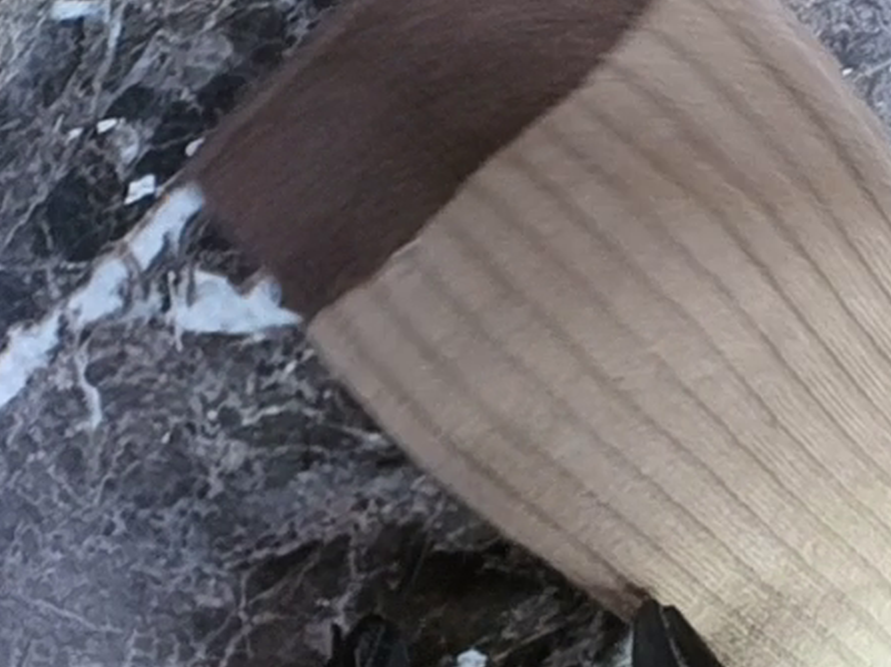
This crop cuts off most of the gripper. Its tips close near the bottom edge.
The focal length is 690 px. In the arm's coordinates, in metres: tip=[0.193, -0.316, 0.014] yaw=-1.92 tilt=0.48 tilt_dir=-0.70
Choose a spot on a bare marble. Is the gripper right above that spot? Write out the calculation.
Bare marble: pixel (142, 504)
Spot straight below the gripper: (509, 613)
Gap right in the picture: about -0.056 m
Gap up in the picture: about 0.018 m
Picture right, in the arm's axes = (cos(yaw), sin(yaw)) = (cos(-1.92), sin(-1.92)) = (-0.342, -0.940)
Picture up, in the arm's axes = (-sin(yaw), cos(yaw)) = (0.940, -0.342)
Move = gap right * picture right + gap up * picture up = -0.056 * (-0.342, -0.940) + 0.018 * (0.940, -0.342) = (0.036, 0.046) m
Target = tip + move = (0.193, -0.316) + (0.036, 0.046) = (0.229, -0.270) m
Distance to move = sqrt(0.036^2 + 0.046^2) = 0.058 m
Lined up (within 0.02 m)? 0.058 >= 0.02, so no
